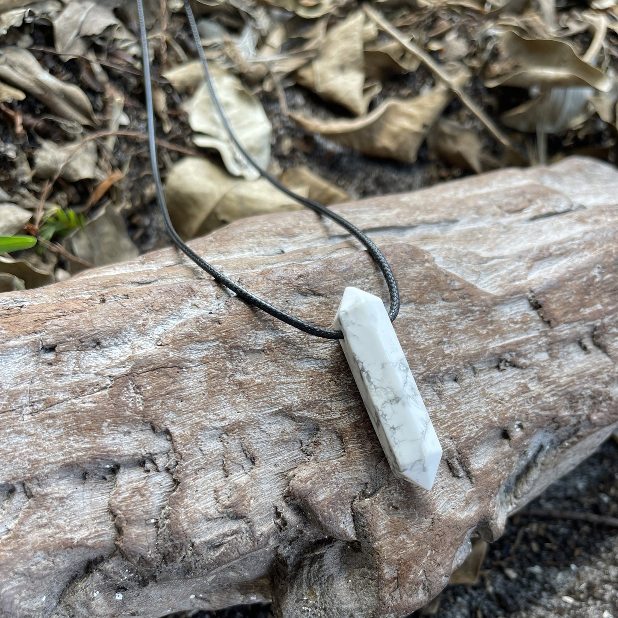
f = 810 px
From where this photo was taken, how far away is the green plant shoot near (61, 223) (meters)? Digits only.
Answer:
0.205
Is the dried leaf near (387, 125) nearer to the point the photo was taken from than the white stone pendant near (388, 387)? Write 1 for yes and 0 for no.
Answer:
0
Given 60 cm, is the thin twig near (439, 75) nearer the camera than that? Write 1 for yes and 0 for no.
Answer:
1
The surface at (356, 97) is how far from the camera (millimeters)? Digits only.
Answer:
236
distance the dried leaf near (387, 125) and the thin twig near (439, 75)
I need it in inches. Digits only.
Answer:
1.0
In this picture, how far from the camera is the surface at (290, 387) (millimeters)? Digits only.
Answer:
166
